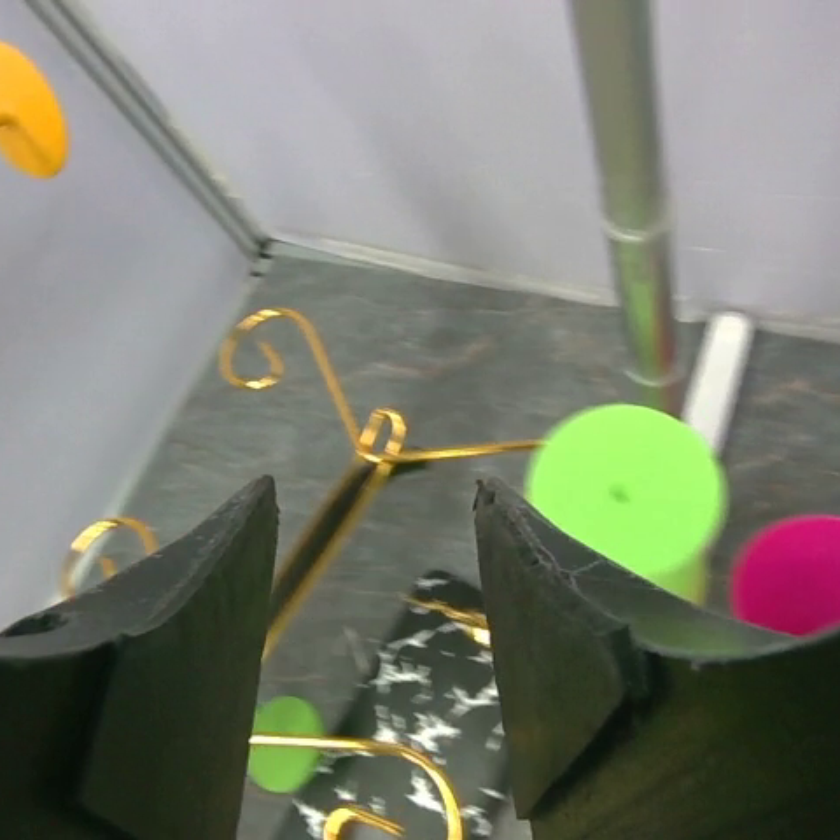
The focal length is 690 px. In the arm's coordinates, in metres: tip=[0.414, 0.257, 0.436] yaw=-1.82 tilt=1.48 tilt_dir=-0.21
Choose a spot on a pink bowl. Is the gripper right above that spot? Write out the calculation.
Pink bowl: pixel (812, 573)
Where the gripper would land: (630, 751)
Error right in the image ~ 0.126 m
Error up in the image ~ 0.067 m
Image right, in the arm's axes = (cos(yaw), sin(yaw)) = (cos(-1.82), sin(-1.82)) = (-0.247, -0.969)
Image up, in the arm's axes = (-sin(yaw), cos(yaw)) = (0.969, -0.247)
Move = error right * image right + error up * image up = 0.126 * (-0.247, -0.969) + 0.067 * (0.969, -0.247) = (0.034, -0.139) m
New position = tip + move = (0.414, 0.257) + (0.034, -0.139) = (0.448, 0.118) m
Length of the move = sqrt(0.034**2 + (-0.139)**2) = 0.143 m
Lined up (within 0.02 m)? 0.143 >= 0.02, so no
